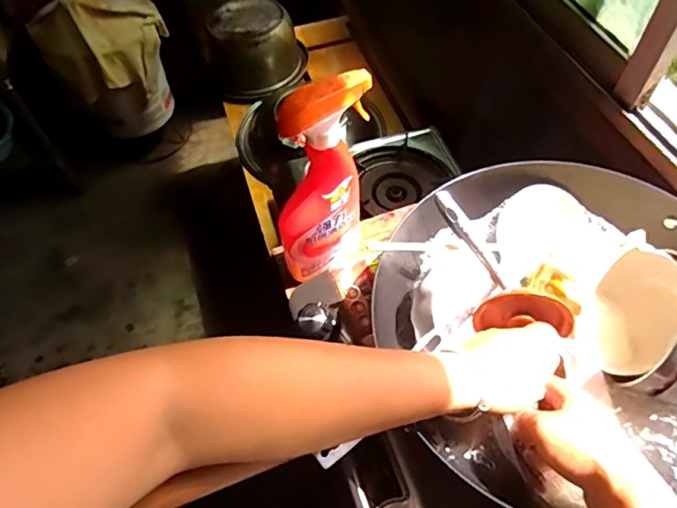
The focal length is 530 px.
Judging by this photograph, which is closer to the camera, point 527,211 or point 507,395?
point 507,395

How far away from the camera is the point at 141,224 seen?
1.73 metres

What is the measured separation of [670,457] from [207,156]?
5.447ft

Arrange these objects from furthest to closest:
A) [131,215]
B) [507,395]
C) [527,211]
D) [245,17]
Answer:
[131,215]
[245,17]
[527,211]
[507,395]

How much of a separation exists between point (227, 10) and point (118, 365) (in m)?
1.26

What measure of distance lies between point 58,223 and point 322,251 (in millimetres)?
1405

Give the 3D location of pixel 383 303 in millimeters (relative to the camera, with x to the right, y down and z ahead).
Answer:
(43, 47, 502)

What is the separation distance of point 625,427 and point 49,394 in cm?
43.6

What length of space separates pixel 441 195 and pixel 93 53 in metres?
1.33

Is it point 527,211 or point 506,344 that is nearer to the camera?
point 506,344

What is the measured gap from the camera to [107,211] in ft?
5.65

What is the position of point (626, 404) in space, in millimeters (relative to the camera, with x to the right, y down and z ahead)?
(249, 130, 462)

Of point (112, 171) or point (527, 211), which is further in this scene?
point (112, 171)

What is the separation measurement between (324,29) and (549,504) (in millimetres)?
1443

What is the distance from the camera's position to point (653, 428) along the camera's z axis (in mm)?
448

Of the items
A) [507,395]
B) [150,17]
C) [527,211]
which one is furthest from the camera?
[150,17]

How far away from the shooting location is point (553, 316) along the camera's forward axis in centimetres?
46.2

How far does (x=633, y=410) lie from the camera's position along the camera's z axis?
1.507ft

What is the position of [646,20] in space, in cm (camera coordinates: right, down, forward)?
(38.5, -29.1, 66.2)

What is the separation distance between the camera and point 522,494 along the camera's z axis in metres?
0.41

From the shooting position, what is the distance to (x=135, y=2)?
5.068 feet

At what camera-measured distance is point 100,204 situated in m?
1.72

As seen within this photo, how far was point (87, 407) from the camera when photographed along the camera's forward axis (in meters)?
0.25
